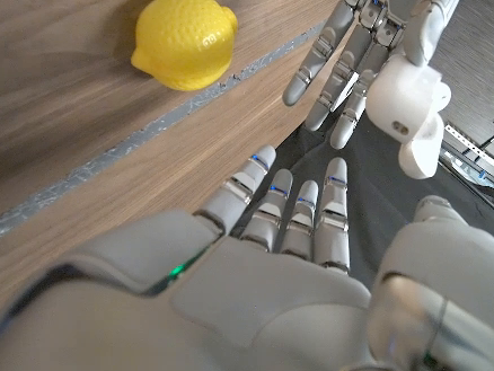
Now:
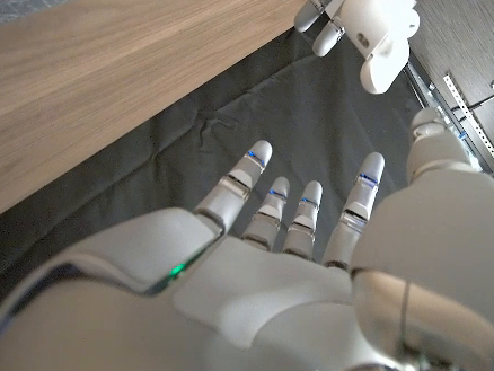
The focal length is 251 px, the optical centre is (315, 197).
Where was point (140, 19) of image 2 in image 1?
[166, 163]
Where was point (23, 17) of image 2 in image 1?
[62, 195]
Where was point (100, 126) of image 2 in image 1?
hidden
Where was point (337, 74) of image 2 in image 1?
[349, 155]
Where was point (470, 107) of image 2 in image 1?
[481, 147]
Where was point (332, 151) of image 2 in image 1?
[359, 228]
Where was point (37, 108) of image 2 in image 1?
hidden
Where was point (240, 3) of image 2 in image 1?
[252, 123]
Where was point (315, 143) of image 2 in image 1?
hidden
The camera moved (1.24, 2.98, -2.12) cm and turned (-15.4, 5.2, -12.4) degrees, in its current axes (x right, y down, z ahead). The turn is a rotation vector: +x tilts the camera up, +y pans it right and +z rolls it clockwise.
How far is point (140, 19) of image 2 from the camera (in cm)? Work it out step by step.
In image 1: (166, 163)
Lens distortion: small, but non-square pixels can throw off triangulation
Estimated depth ≈ 27.8 cm
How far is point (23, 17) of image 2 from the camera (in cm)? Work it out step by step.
In image 1: (62, 195)
Lens distortion: small, but non-square pixels can throw off triangulation
Estimated depth ≈ 19.5 cm
